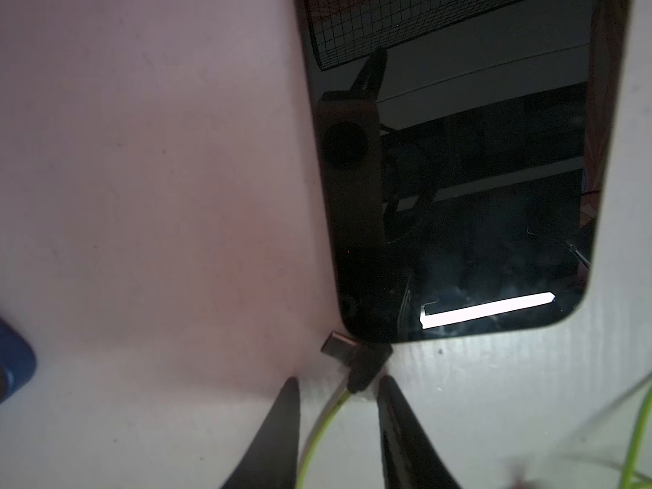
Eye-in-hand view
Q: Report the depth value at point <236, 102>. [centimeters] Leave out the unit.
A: 7.3
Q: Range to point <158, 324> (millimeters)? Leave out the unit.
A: 94
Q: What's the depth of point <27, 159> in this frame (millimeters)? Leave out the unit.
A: 80
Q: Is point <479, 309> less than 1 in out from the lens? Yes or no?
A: no
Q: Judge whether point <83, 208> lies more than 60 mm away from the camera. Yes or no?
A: yes
